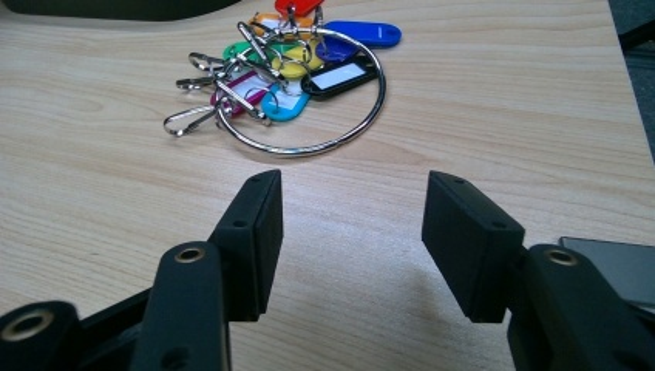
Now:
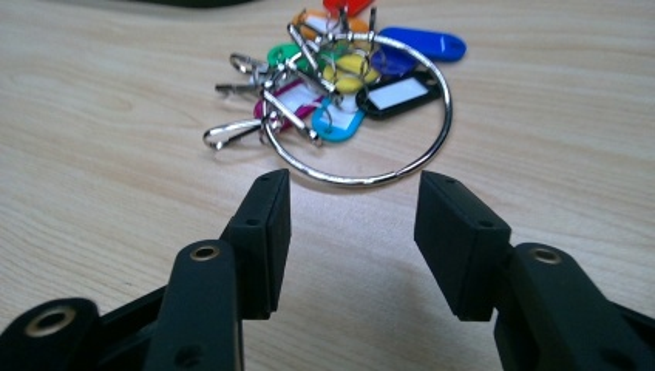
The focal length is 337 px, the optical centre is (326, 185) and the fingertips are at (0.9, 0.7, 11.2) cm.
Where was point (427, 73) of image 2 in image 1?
[366, 57]
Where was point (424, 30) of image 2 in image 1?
[363, 21]
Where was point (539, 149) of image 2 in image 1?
[462, 112]
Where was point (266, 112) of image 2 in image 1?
[218, 98]
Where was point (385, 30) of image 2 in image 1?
[328, 23]
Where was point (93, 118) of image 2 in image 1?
[66, 119]
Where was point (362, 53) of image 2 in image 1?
[302, 43]
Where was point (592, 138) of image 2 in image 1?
[508, 100]
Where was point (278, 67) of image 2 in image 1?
[230, 60]
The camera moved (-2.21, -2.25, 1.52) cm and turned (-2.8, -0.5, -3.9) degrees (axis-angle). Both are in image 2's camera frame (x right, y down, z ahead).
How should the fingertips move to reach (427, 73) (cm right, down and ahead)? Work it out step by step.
Same point in image 1: (366, 57)
Lens distortion: small
Without the rotation = (366, 57) rotated by (2.8, 0.5, 3.9) degrees = (379, 41)
Shift in x = 379 − 427 = -48 px
Pixels from centre = 379 − 326 = 53 px
Depth = (focal length × move right − pixels from centre × move ahead) / shift = (337 × (-2.21) − 53 × 1.52) / (-48) = (-744.77 − 80.56) / (-48) = -825.33 / (-48) = 17.2 cm
Right of the camera = (x − centre x) × depth / focal length = (427 − 326) × 17.2 / 337 = 5.2 cm
Down from the camera = (y − centre y) × depth / focal length = (73 − 185) × 17.2 / 337 = -5.7 cm
Offset = (right, down, depth) − fingertips = (5.2, -5.7, 17.2) − (0.9, 0.7, 11.2) = (4.3, -6.4, 6.0) cm
If I closed now, would that point be between the fingertips? no
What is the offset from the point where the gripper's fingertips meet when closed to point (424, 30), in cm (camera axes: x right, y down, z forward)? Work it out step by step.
Same point in image 1: (363, 21)
Lens distortion: small
Without the rotation = (363, 21) rotated by (2.8, 0.5, 3.9) degrees = (379, 3)
Shift in x = 379 − 424 = -45 px
Pixels from centre = 379 − 326 = 53 px
Depth = (focal length × move right − pixels from centre × move ahead) / shift = (337 × (-2.21) − 53 × 1.52) / (-45) = (-744.77 − 80.56) / (-45) = -825.33 / (-45) = 18.3 cm
Right of the camera = (x − centre x) × depth / focal length = (424 − 326) × 18.3 / 337 = 5.3 cm
Down from the camera = (y − centre y) × depth / focal length = (30 − 185) × 18.3 / 337 = -8.4 cm
Offset = (right, down, depth) − fingertips = (5.3, -8.4, 18.3) − (0.9, 0.7, 11.2) = (4.4, -9.1, 7.1) cm
If I closed now, would that point be between the fingertips? no
